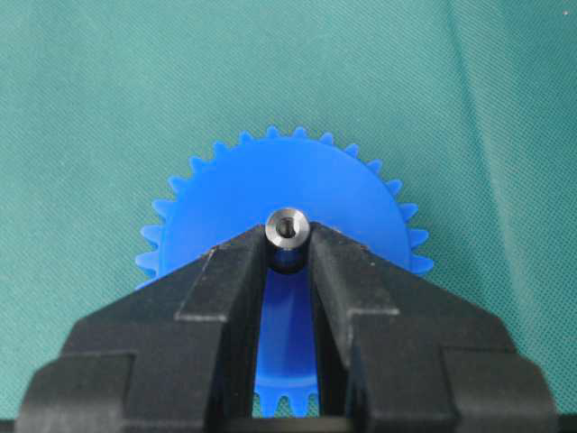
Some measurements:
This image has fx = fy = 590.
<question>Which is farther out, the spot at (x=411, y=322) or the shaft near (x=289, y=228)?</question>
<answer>The shaft near (x=289, y=228)</answer>
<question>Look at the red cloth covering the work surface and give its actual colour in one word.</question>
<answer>Green</answer>
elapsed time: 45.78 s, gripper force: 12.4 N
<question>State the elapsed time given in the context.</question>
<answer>45.78 s</answer>
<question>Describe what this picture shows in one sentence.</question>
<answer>A black two-fingered gripper is positioned around a small metallic cylinder standing at the middle of a blue gear on a green cloth surface.</answer>
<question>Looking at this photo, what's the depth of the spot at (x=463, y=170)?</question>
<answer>205 mm</answer>
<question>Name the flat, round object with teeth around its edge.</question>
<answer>A blue plastic gear</answer>
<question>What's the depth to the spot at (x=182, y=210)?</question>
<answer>159 mm</answer>
